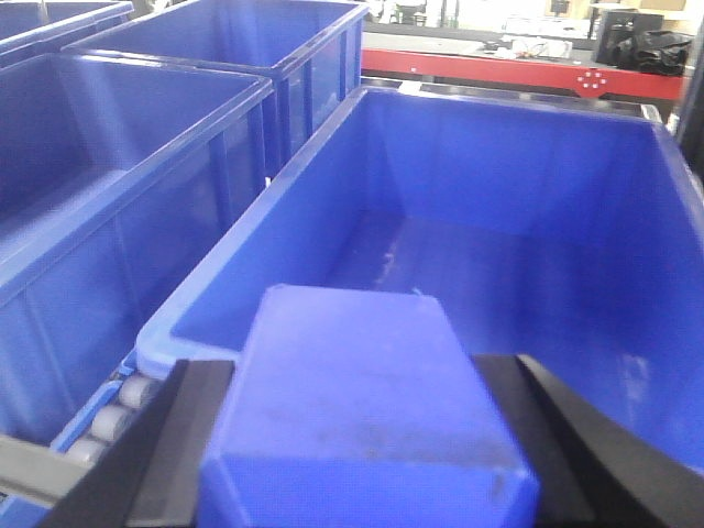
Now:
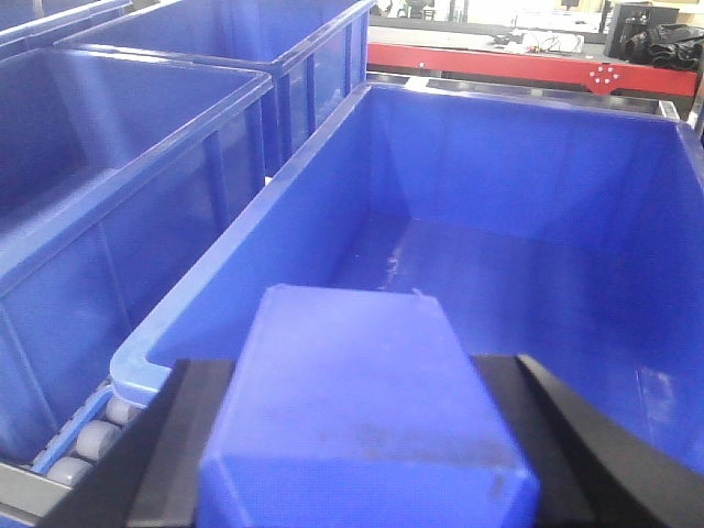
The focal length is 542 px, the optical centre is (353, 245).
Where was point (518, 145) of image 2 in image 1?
[507, 146]
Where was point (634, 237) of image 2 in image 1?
[617, 232]
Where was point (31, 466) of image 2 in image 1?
[48, 448]
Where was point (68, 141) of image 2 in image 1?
[75, 143]
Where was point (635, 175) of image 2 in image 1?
[617, 174]
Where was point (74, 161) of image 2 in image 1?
[80, 162]
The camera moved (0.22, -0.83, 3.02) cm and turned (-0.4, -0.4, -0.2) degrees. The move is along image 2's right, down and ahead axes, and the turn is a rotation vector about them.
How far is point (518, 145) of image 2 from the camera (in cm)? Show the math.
Match in image 1: (507, 146)
Lens distortion: small
With the camera's turn undone = (507, 146) rotated by (0.4, 0.4, 0.2) degrees = (512, 142)
Disparity in x = 512 − 518 = -6 px, too small to triangulate
Depth by eye ≈ 61.4 cm
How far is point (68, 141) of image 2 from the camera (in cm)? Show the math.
Match in image 1: (75, 143)
Lens distortion: small
With the camera's turn undone = (75, 143) rotated by (0.4, 0.4, 0.2) degrees = (80, 138)
Disparity in x = 80 − 68 = 12 px
Pixels from centre = 80 − 353 = -273 px
Depth = (focal length × move right − pixels from centre × move ahead) ÷ disparity = (542 × 0.22 − (-273) × 3.02) ÷ 12 = (119.24 − (-824.46)) ÷ 12 = 943.7 ÷ 12 = 78.6 cm
